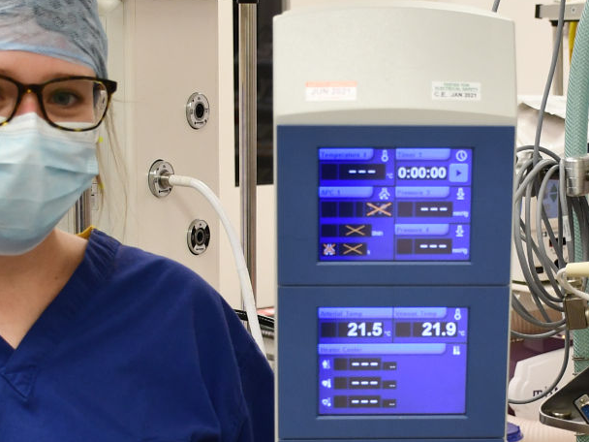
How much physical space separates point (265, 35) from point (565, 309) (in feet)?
8.99

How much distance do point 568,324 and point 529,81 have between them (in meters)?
2.97

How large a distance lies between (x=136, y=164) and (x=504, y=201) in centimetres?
75

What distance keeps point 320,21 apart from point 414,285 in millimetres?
245

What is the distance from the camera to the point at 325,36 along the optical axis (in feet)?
3.41

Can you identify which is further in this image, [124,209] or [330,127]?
[124,209]

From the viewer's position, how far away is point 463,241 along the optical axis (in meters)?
1.06

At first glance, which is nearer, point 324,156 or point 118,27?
point 324,156

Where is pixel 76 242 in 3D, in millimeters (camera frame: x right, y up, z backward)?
(-215, -22, -1182)

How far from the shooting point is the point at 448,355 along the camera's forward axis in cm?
106

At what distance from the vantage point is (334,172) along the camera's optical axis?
106 cm

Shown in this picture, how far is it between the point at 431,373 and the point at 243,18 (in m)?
0.87

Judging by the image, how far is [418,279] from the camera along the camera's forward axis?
1055mm

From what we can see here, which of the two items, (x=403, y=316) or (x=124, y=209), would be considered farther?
(x=124, y=209)

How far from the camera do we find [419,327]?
3.48ft

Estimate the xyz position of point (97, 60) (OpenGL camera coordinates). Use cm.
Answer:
(-19, 15, -114)

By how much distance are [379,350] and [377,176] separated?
0.16m

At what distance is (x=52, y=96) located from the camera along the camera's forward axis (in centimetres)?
109

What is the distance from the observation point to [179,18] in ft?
5.63

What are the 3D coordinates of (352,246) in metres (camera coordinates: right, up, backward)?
(0.05, -0.02, -1.06)

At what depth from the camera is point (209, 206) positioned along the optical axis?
1794 mm
